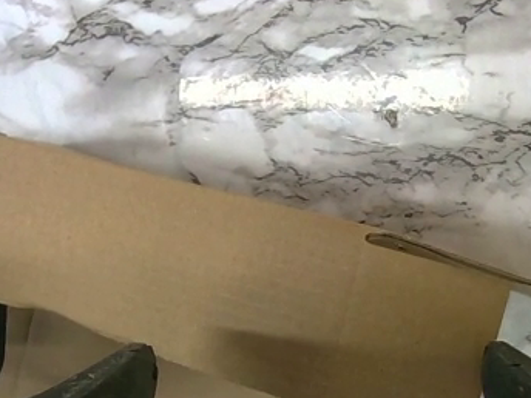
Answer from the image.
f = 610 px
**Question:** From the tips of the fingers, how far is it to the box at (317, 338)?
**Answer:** 1.1cm from the fingertips.

